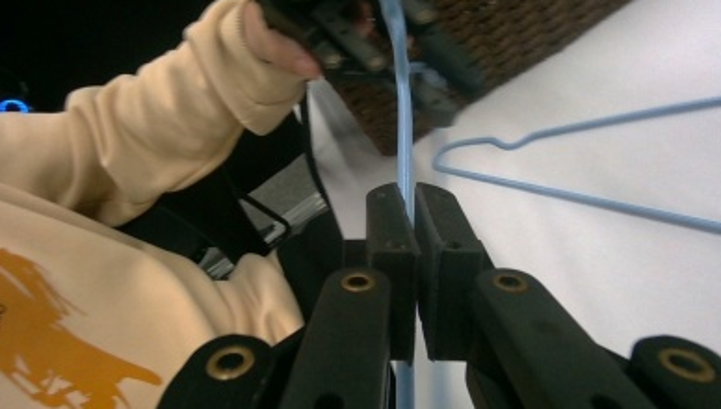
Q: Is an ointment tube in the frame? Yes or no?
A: No.
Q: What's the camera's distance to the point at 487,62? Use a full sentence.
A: The point at 487,62 lies at roughly 357 millimetres from the camera.
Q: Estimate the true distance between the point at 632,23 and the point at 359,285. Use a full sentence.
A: The point at 632,23 and the point at 359,285 sit about 390 millimetres from each other.
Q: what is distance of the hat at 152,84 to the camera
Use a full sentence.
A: This photo doesn't show any hat.
